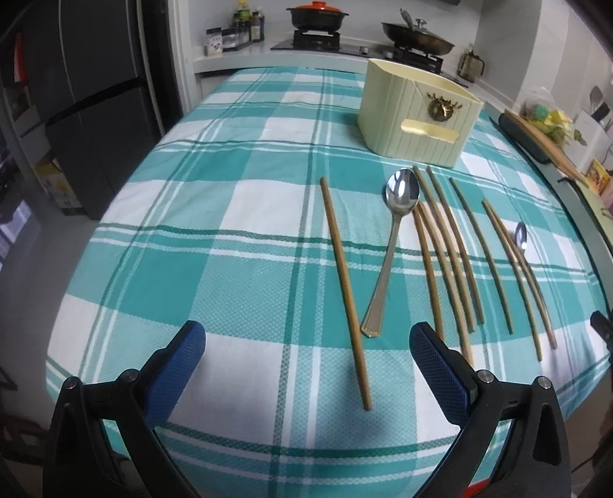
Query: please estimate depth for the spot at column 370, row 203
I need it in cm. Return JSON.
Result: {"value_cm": 25.7}
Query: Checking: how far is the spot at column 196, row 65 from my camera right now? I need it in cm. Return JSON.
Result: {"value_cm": 57.5}
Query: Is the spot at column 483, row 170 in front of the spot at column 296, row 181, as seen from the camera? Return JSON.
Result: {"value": false}
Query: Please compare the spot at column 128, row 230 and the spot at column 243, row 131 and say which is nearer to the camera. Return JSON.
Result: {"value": "spot at column 128, row 230"}
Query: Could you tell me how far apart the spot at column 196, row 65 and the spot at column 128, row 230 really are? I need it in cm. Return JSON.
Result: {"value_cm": 70.2}
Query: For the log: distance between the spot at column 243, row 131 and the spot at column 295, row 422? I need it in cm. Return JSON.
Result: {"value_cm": 37.1}
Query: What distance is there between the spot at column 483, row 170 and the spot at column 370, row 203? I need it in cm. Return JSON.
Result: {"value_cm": 28.1}
